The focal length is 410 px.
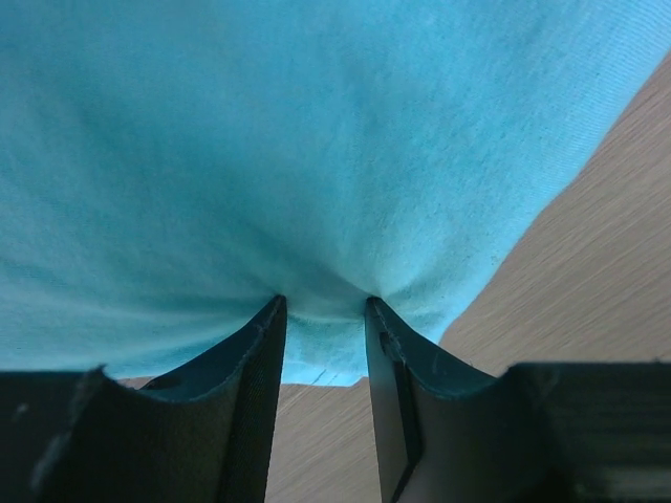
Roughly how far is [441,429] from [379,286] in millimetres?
95

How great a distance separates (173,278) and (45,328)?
0.04 meters

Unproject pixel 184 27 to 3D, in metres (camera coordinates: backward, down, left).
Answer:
(-0.083, -0.046, 0.031)

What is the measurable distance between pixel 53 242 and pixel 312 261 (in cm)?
7.2

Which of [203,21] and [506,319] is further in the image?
[506,319]

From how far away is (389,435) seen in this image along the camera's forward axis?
0.09 m

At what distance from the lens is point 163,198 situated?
10.9cm

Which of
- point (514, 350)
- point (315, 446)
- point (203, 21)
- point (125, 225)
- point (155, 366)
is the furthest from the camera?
point (315, 446)

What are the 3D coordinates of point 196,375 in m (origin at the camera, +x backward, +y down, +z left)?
(-0.078, 0.023, 0.027)

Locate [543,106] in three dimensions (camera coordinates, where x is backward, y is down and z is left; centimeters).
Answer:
(-11.4, -4.1, -5.8)

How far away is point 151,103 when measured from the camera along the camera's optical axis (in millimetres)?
92

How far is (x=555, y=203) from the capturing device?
0.15 m

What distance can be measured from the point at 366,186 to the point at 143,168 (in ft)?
0.19

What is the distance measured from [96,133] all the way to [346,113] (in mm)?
59

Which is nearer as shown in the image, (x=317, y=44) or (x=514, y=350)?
(x=317, y=44)

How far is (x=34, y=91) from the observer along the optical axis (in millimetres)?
86

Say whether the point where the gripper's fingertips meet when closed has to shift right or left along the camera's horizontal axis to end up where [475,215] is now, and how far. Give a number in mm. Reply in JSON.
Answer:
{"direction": "right", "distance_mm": 49}

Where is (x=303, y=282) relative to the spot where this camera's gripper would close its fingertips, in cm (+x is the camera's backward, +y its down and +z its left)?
(0.9, -0.9, 0.8)

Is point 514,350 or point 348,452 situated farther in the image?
point 348,452

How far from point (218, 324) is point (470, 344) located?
0.397 ft

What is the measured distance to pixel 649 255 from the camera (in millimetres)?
184

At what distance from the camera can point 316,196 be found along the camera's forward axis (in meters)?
0.12

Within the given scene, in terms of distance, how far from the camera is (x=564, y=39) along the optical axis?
100mm

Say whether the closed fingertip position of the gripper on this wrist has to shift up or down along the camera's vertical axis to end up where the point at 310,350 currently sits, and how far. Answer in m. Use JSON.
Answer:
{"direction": "down", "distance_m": 0.021}

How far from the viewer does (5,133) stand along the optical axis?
0.09m

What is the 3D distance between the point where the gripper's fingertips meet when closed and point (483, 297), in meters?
0.07

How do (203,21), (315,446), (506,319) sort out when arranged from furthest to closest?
(315,446) > (506,319) > (203,21)
